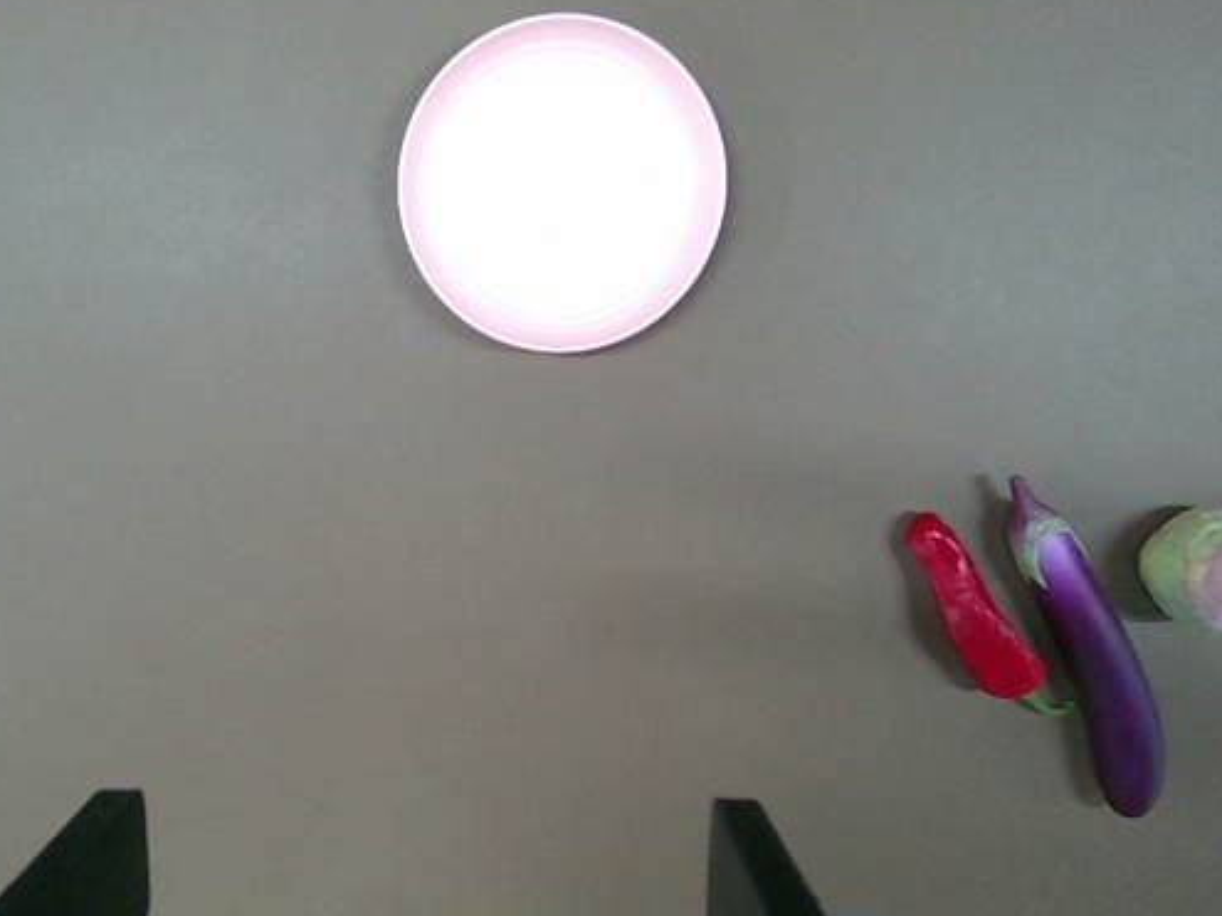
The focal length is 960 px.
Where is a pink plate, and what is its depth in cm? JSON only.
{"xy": [561, 181], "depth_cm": 59.2}
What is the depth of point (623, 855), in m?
0.68
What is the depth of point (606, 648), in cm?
65.3
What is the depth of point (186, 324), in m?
0.62
